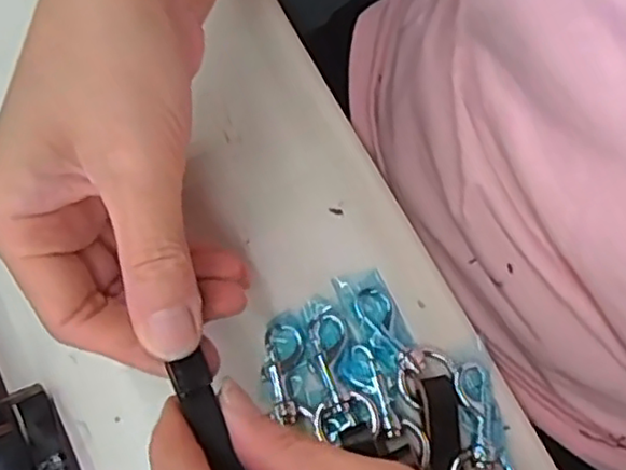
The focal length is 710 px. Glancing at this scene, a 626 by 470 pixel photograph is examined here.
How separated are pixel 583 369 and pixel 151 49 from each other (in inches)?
10.19

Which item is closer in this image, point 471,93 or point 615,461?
point 471,93

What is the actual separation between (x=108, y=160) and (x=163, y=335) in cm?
5.3

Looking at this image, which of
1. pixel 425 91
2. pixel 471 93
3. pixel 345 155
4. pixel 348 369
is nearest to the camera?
pixel 348 369

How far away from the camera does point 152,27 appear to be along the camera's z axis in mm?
202

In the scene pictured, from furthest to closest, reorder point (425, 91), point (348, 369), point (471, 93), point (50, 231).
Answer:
point (425, 91)
point (471, 93)
point (348, 369)
point (50, 231)

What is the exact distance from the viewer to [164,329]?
209 millimetres

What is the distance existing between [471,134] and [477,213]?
3.7cm

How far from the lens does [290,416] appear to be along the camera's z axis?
24.9 centimetres

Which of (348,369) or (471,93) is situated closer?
(348,369)

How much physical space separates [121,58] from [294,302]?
0.369ft

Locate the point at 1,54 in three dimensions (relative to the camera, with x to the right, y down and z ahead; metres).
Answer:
(-0.129, -0.075, 0.296)

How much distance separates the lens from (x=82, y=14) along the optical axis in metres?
0.20

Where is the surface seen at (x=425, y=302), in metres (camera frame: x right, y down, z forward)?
(0.042, 0.025, 0.265)

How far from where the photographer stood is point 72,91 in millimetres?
197

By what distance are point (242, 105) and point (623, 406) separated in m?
0.24

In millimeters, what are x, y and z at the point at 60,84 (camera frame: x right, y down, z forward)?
(-70, -42, 198)

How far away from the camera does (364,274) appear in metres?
0.27

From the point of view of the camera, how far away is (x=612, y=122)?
248 mm

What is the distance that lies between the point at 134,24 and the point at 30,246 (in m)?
0.07

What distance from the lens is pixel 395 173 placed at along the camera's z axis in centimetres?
39.9

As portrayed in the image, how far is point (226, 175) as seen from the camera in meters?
0.28

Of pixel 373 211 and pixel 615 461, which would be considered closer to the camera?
pixel 373 211
